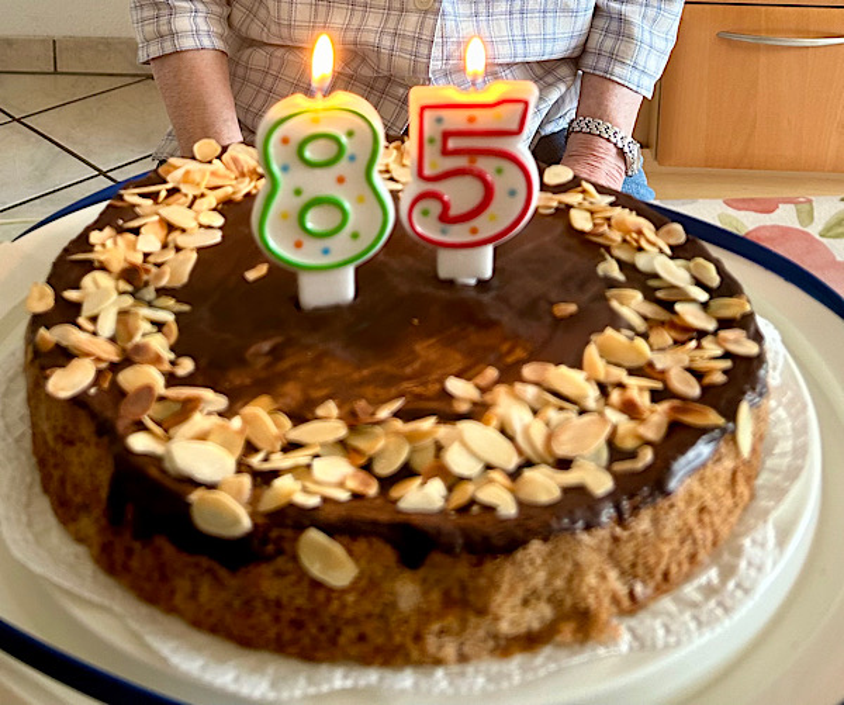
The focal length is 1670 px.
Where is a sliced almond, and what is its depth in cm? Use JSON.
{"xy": [199, 460], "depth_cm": 58.9}
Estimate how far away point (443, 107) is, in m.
0.64
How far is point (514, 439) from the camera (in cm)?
60.7
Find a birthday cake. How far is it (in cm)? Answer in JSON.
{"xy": [391, 424], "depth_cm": 60.9}
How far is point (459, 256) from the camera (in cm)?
68.6
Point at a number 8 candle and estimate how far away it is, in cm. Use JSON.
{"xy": [322, 187], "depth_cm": 64.3}
